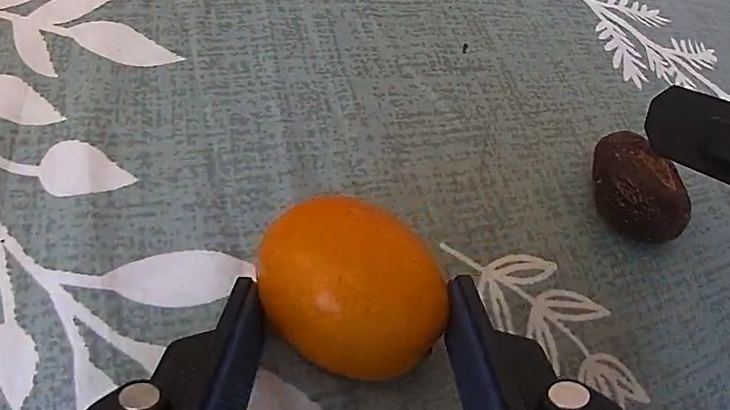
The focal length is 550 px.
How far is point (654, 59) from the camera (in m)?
0.236
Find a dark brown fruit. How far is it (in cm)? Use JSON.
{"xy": [639, 195], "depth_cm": 15.4}
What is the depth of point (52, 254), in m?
0.125
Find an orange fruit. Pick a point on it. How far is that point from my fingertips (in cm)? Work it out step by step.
Where the fingertips would meet: pixel (352, 294), depth ≈ 13.1 cm
Orange fruit: pixel (351, 285), depth ≈ 10.2 cm
Forward = object depth − fingertip depth = 10.2 − 13.1 = -2.9 cm
Right of the fingertips ≈ 0.0 cm
Down from the fingertips ≈ -0.9 cm
Distance = √(forward² + right² + down²) = √((-2.9)² + 0.0² + (-0.9)²) = 3.0 cm
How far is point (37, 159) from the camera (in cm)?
14.0
